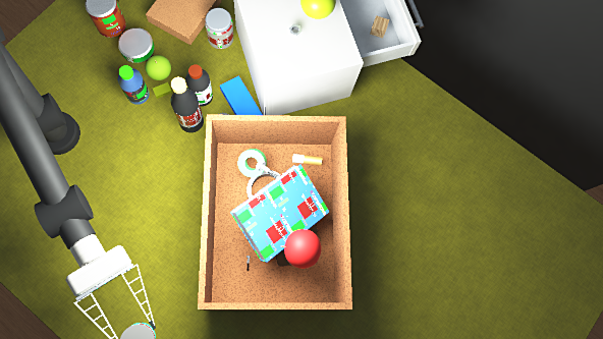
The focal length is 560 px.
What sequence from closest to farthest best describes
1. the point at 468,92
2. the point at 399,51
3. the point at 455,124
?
the point at 399,51, the point at 455,124, the point at 468,92

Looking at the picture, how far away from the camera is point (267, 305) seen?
3.581ft

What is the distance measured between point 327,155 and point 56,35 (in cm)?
75.5

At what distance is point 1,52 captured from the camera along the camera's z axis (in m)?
1.011

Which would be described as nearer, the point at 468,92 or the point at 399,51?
the point at 399,51

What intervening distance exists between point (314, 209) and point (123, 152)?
485 mm

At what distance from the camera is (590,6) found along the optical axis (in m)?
1.318

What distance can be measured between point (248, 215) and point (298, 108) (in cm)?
35.0

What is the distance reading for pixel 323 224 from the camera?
4.294 feet

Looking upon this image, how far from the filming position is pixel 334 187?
128.5 centimetres

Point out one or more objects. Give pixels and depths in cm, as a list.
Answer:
- bottle (185, 106): 119.5 cm
- block (239, 98): 134.7 cm
- box (183, 7): 138.7 cm

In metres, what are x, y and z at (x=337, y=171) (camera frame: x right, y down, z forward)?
(0.080, 0.004, 1.235)

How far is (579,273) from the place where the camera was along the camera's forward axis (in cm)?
132.6

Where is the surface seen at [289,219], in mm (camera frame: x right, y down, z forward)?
(-25, 105, 1180)

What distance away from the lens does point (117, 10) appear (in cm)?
132.0

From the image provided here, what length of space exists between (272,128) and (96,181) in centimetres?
43.9

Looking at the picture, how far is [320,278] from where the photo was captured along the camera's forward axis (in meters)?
1.277
